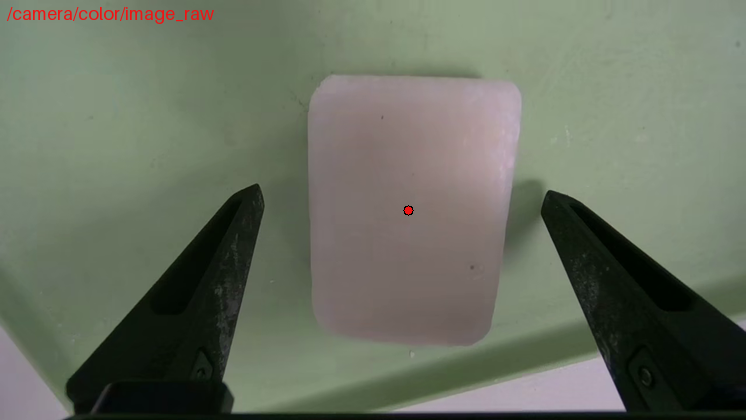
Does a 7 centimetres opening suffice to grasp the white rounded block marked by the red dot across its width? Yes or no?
yes

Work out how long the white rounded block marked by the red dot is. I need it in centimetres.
8.0 centimetres

